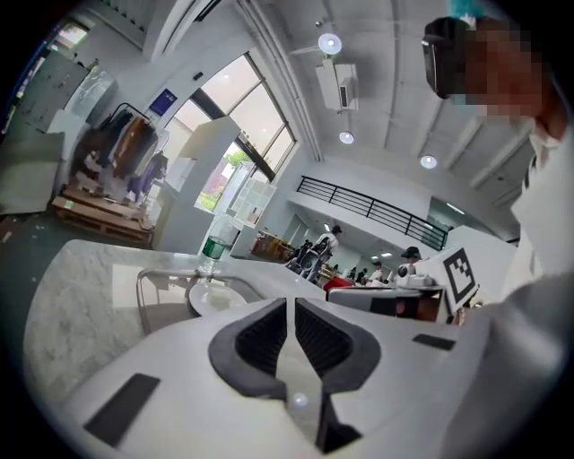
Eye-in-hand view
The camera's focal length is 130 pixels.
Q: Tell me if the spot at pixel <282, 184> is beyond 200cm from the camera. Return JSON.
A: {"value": true}
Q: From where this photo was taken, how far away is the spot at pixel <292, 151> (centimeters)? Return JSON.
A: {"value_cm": 472.6}
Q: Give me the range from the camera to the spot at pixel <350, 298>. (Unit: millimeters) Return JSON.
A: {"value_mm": 140}
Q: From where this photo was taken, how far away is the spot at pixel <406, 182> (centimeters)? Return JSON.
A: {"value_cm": 410.4}
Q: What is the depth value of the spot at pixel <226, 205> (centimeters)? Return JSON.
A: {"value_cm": 370.9}
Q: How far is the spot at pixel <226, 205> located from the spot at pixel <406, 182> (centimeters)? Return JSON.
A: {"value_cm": 649.9}
